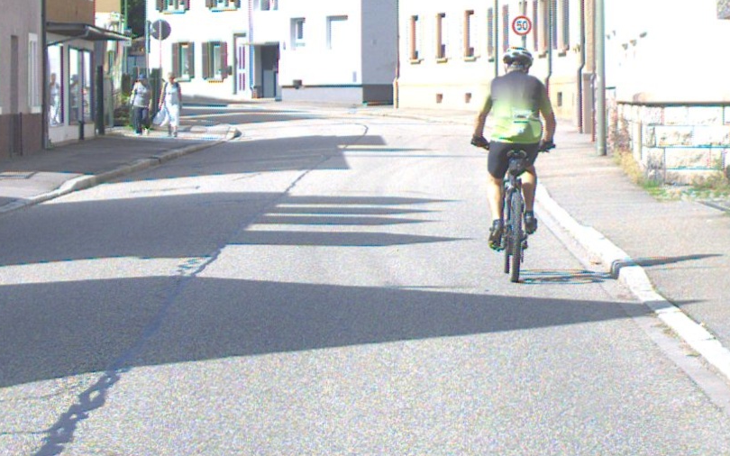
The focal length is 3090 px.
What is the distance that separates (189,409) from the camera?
14195mm

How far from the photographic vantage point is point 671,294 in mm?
21581

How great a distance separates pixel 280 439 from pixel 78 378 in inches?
117

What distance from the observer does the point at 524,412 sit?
14251mm

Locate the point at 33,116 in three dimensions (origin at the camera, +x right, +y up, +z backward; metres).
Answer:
(-5.86, 1.95, -54.57)

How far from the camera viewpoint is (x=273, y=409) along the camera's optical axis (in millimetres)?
14200

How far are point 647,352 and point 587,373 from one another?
1457 millimetres

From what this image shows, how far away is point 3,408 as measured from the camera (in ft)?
47.0

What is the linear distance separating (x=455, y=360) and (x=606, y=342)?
1.63 metres

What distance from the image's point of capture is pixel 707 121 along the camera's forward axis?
39.4 meters

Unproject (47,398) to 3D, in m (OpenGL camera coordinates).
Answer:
(-1.51, -0.80, -14.69)

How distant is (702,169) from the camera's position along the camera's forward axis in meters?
39.5

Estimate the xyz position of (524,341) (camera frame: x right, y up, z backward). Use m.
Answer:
(0.93, -0.66, -18.10)

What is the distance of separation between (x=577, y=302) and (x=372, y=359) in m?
4.60

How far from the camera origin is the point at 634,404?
14.6 m

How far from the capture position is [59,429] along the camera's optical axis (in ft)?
43.9

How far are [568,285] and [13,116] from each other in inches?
1183
